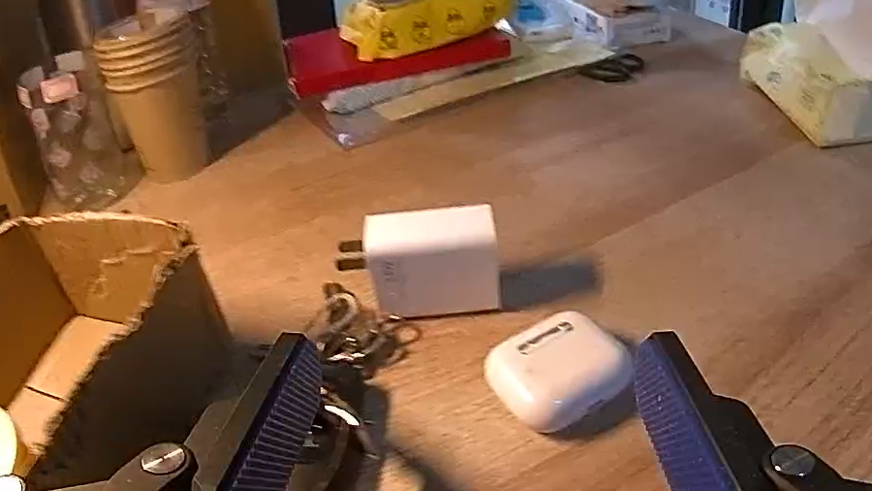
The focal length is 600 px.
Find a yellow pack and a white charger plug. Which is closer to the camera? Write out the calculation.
Yellow pack: pixel (386, 31), depth ≈ 44.0 cm
White charger plug: pixel (434, 264), depth ≈ 25.2 cm
Depths: 25.2 < 44.0
Closer: white charger plug
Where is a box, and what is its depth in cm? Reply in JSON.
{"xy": [89, 325], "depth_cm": 25.8}
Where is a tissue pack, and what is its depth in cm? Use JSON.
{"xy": [837, 106], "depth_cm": 34.9}
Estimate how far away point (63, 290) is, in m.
0.258
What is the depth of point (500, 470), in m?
0.200
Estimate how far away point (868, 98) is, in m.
0.348
